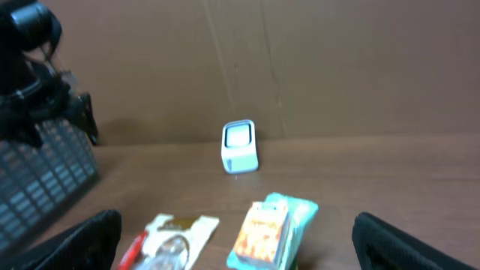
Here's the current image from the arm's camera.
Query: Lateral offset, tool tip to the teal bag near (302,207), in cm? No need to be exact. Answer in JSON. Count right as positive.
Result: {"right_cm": 9}
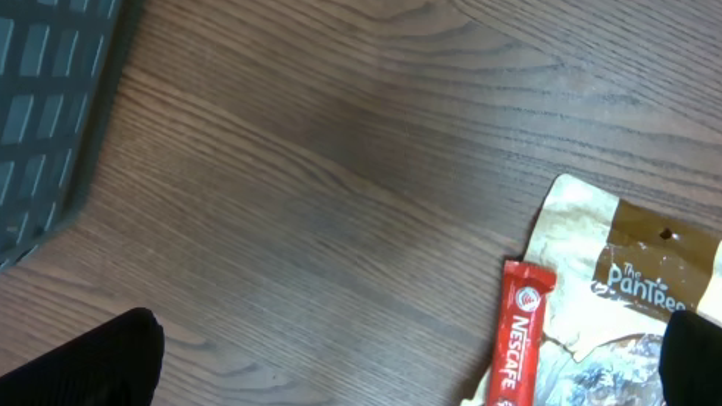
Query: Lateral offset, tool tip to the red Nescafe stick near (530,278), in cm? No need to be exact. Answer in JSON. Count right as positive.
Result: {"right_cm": 8}
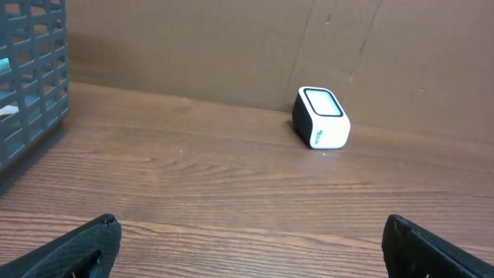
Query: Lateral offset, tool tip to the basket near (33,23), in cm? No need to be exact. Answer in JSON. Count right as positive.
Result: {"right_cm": -23}
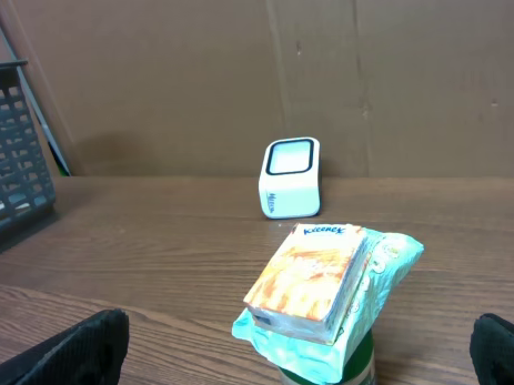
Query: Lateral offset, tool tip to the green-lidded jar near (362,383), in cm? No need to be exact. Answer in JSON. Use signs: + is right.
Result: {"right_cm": 4}
